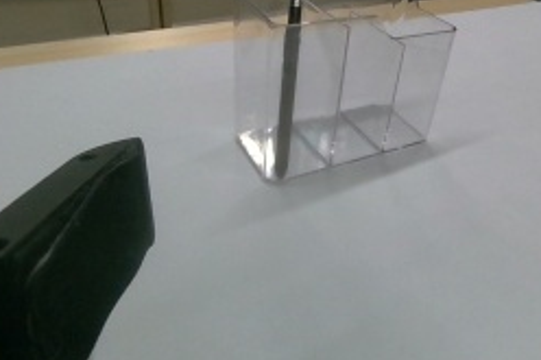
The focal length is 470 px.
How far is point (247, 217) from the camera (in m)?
0.258
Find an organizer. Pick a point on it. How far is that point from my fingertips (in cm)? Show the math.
Where the fingertips would meet: pixel (368, 151), depth ≈ 11.2 cm
Organizer: pixel (367, 66), depth ≈ 27.0 cm
Forward = object depth - fingertip depth = 27.0 - 11.2 = 15.8 cm
Right of the fingertips ≈ 1.4 cm
Down from the fingertips ≈ -3.9 cm
Distance = sqrt(forward^2 + right^2 + down^2) = sqrt(15.8^2 + 1.4^2 + (-3.9)^2) = 16.3 cm
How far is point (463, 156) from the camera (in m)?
0.328
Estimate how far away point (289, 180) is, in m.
0.286
